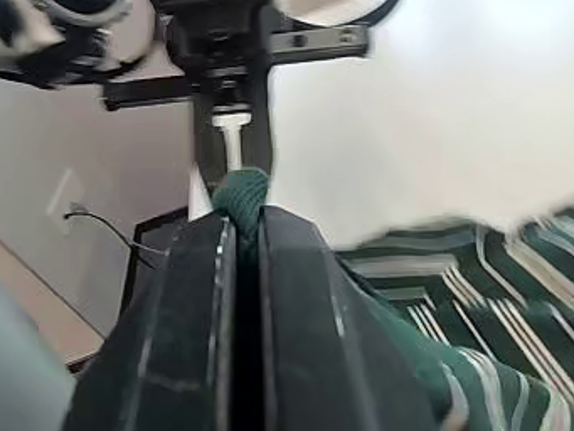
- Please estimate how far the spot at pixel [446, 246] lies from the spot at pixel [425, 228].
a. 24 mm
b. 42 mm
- a. 24 mm
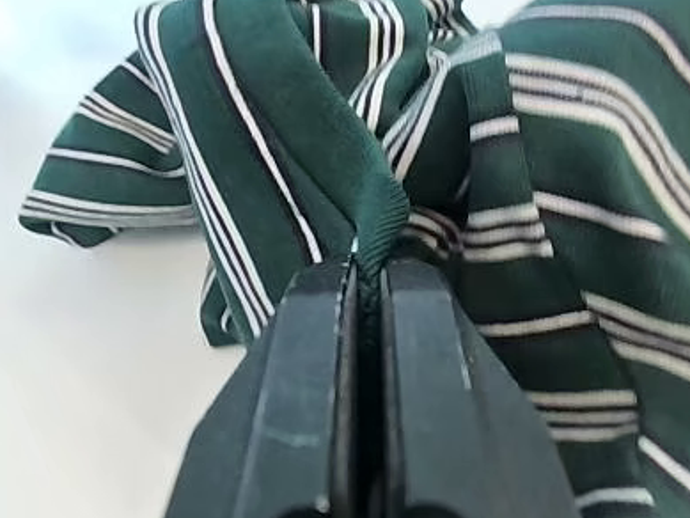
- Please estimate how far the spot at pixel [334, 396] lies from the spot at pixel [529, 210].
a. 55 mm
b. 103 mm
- a. 55 mm
